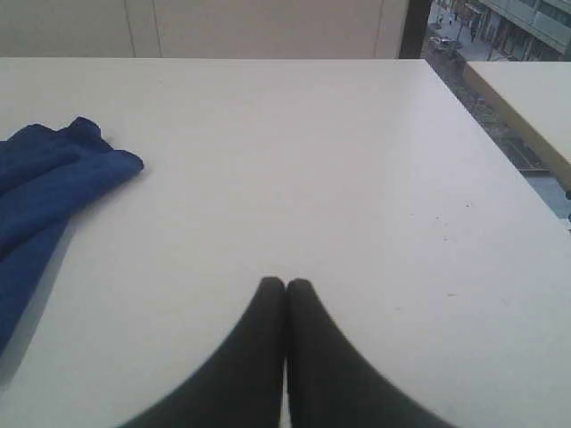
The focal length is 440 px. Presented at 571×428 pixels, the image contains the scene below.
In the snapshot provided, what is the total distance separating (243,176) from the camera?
43.3 centimetres

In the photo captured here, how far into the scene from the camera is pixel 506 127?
59.3 cm

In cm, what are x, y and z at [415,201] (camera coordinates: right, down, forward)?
(12.1, 0.7, 41.0)

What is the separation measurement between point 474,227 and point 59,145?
1.313ft

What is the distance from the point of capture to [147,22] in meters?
0.843

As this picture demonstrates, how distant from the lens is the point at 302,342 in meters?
0.084

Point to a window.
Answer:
(500, 27)

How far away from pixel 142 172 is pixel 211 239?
0.124 meters

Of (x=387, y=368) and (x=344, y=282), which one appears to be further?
(x=344, y=282)

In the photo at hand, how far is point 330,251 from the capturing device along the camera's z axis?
0.355 metres

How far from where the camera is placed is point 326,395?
6.6 centimetres

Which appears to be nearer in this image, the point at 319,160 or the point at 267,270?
the point at 267,270

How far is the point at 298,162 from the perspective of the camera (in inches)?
17.98

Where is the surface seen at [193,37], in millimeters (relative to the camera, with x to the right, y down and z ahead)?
(-180, -311, 872)

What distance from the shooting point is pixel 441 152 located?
483 mm

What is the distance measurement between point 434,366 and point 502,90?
1.595 feet

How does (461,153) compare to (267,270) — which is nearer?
(267,270)

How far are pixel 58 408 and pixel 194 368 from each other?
0.250 feet
